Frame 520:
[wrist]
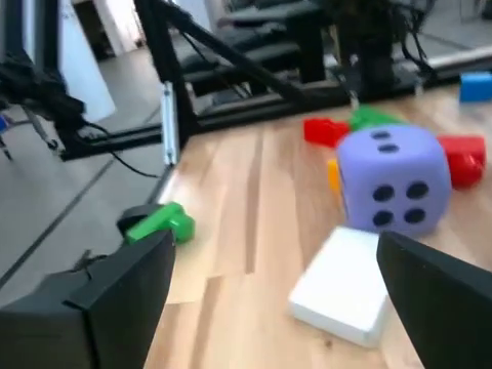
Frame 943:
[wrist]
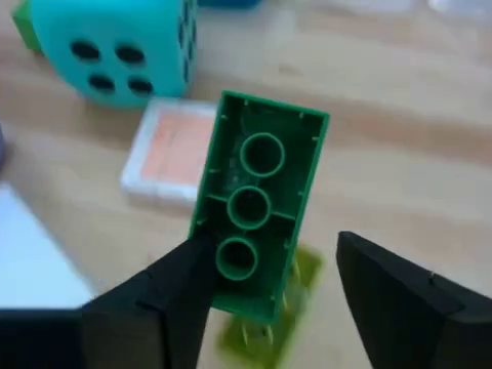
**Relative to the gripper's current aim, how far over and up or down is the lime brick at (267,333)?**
Left 2 mm and down 61 mm.

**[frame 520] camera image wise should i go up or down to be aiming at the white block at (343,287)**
Down.

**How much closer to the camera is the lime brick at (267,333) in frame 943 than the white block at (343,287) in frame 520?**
88 mm.

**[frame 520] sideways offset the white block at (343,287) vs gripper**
Right 58 mm.

